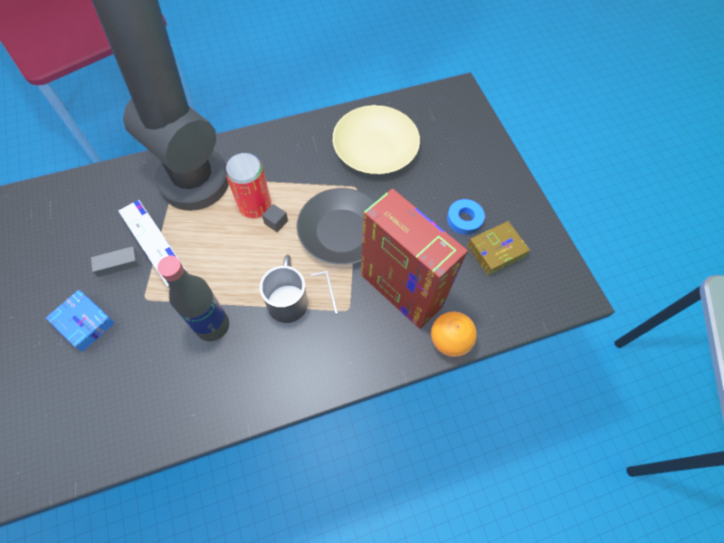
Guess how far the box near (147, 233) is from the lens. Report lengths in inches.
35.3

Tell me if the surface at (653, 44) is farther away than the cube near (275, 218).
Yes

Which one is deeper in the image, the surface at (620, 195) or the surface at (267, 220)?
surface at (620, 195)

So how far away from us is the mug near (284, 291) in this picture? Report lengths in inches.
35.1

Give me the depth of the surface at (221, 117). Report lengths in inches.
76.8

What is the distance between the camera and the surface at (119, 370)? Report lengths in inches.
32.6

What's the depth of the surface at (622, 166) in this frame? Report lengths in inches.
74.2

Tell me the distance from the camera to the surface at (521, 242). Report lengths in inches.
36.2

